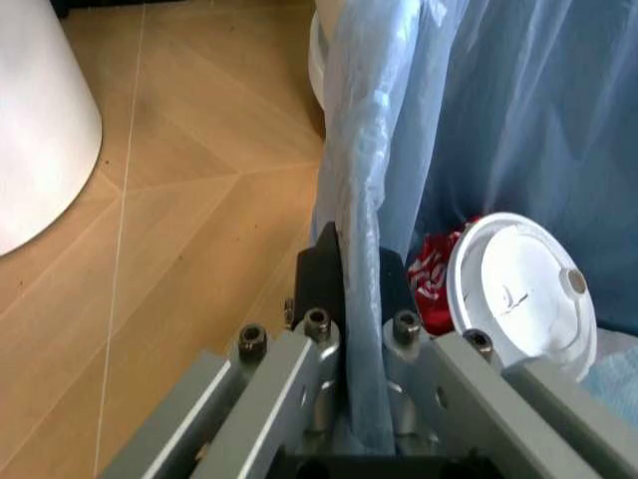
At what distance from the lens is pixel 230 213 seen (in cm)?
54.2

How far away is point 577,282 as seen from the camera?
0.18 meters

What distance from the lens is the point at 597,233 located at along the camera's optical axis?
0.638 ft

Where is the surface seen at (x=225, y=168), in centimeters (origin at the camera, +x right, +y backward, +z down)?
(-16.4, -58.1, -9.7)

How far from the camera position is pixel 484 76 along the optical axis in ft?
0.60

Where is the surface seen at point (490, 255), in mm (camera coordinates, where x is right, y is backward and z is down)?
(97, -179, 7)

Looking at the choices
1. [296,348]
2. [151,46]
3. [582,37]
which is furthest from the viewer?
[151,46]

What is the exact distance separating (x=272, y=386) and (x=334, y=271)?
43mm

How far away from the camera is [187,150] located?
594mm

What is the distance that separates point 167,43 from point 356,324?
0.79 meters

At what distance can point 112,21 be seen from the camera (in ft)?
2.41

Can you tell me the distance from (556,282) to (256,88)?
61.1 centimetres

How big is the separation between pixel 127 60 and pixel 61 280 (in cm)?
39.6

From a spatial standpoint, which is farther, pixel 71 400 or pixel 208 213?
pixel 208 213

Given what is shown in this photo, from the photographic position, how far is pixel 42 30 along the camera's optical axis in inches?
17.22

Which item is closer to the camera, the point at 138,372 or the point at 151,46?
the point at 138,372

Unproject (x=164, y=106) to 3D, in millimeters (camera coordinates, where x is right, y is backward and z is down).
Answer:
(-300, -635, -198)

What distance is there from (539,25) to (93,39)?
855 mm

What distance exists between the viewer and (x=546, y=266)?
18.3 cm

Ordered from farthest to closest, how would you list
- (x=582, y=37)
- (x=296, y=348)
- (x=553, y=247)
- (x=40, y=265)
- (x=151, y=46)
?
(x=151, y=46) → (x=40, y=265) → (x=553, y=247) → (x=582, y=37) → (x=296, y=348)

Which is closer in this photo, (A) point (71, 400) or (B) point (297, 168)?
(A) point (71, 400)

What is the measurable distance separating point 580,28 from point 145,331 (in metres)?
0.50

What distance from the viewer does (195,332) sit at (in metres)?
0.45
